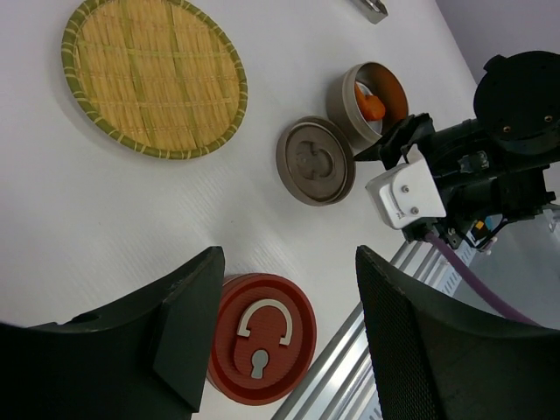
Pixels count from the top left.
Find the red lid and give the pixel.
[262, 336]
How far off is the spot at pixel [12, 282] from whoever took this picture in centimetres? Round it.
27 cm
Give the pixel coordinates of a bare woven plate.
[155, 77]
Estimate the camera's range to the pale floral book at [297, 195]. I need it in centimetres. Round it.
No pale floral book in view, so I can't say.
